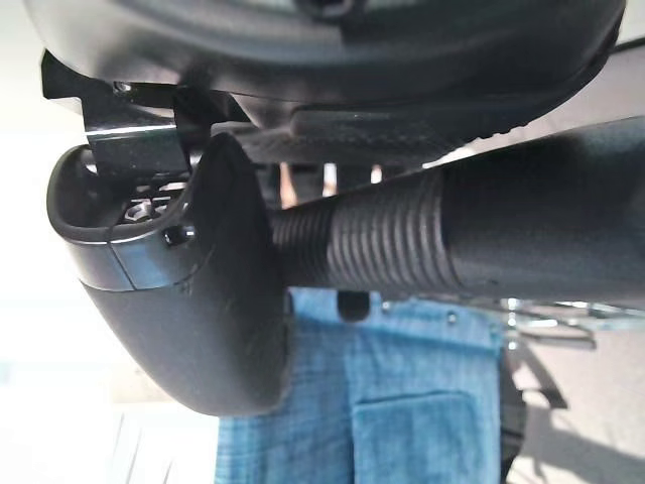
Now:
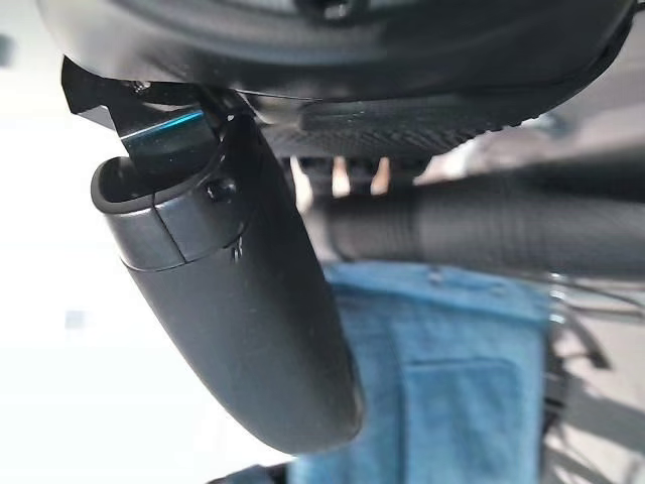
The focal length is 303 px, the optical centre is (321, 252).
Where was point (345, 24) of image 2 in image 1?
on the gripper
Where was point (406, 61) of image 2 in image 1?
on the gripper
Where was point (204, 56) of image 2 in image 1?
on the gripper
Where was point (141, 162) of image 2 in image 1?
on the gripper
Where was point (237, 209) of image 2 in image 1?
on the gripper
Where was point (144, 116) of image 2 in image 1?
on the gripper
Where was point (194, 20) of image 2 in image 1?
on the gripper
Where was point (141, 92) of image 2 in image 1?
on the gripper
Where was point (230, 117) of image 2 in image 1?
on the gripper
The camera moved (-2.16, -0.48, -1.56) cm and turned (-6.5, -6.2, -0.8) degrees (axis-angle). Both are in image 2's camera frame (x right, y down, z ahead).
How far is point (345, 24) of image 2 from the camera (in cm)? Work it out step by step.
In image 1: it moves with the camera, so can't triangulate
Depth ≈ 4.4 cm
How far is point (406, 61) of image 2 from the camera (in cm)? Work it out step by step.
In image 1: it moves with the camera, so can't triangulate
Depth ≈ 5.0 cm
